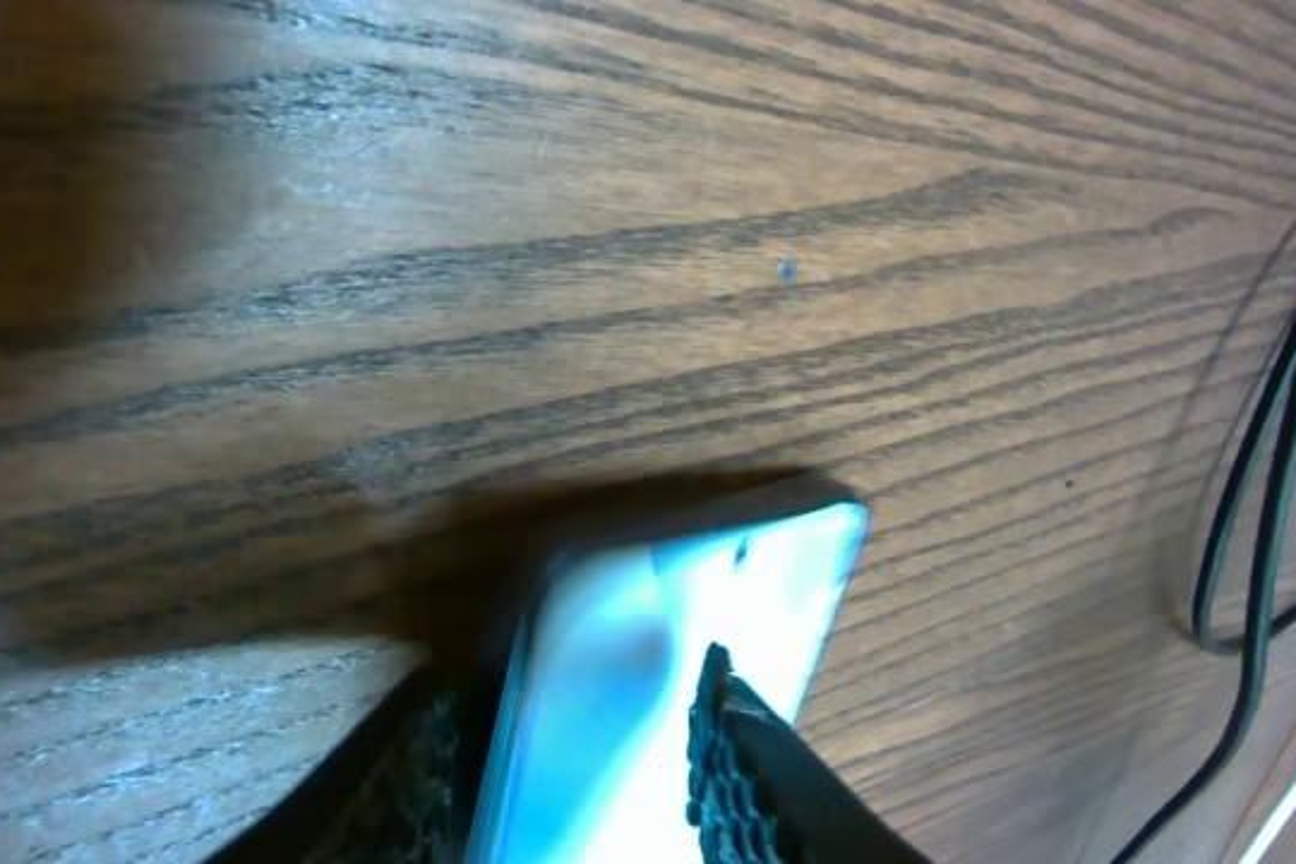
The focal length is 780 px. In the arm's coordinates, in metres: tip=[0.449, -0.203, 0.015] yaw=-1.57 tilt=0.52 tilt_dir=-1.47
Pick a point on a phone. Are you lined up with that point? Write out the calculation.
Phone: pixel (726, 574)
Going straight down, the gripper lands at: (566, 691)
Error right in the picture ≈ 0.026 m
Error up in the picture ≈ 0.008 m
Picture right, in the arm's axes = (cos(yaw), sin(yaw)) = (cos(-1.57), sin(-1.57)) = (0.001, -1.000)
Picture up, in the arm's axes = (-sin(yaw), cos(yaw)) = (1.000, 0.001)
Move = error right * picture right + error up * picture up = 0.026 * (0.001, -1.000) + 0.008 * (1.000, 0.001) = (0.008, -0.026) m
New position = tip + move = (0.449, -0.203) + (0.008, -0.026) = (0.457, -0.229) m
Length of the move = sqrt(0.008^2 + (-0.026)^2) = 0.027 m
Lined up (within 0.02 m)? 0.027 >= 0.02, so no
